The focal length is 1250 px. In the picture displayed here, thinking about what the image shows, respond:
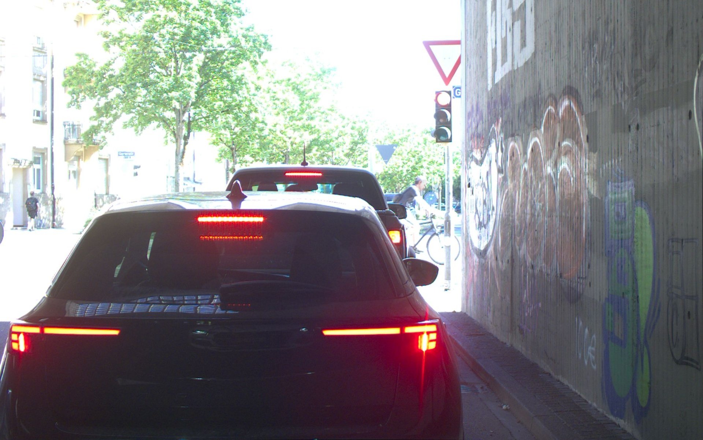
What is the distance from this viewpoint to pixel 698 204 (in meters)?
6.29

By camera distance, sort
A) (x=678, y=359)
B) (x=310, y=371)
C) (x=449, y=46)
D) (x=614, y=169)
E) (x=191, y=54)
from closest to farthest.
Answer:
1. (x=310, y=371)
2. (x=678, y=359)
3. (x=614, y=169)
4. (x=449, y=46)
5. (x=191, y=54)

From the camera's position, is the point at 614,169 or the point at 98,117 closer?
the point at 614,169

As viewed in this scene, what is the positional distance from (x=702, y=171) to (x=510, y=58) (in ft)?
21.5

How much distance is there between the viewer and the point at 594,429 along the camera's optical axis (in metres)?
7.86

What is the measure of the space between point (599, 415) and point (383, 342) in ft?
14.2

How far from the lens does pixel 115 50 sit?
221 feet

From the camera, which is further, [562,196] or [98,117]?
[98,117]

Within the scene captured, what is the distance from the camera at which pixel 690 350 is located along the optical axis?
6404 mm

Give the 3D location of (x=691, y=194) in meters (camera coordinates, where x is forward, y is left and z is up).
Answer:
(6.43, -1.75, 0.10)

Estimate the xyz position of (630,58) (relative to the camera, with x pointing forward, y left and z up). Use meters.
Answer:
(7.55, -1.69, 0.93)

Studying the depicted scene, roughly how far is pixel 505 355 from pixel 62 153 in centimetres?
5140

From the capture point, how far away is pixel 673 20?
6.75 m

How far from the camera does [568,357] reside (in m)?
9.72

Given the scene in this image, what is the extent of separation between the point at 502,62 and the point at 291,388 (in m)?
9.21

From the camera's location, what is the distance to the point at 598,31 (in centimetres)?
865

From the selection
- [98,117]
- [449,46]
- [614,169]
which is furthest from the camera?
[98,117]

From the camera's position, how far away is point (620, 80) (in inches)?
313

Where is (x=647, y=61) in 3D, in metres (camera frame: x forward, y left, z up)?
(7.25, -1.73, 0.88)

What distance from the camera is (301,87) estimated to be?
219 feet

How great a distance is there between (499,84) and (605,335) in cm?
562

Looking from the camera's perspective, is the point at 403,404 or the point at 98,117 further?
the point at 98,117

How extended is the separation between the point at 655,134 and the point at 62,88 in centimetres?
5585
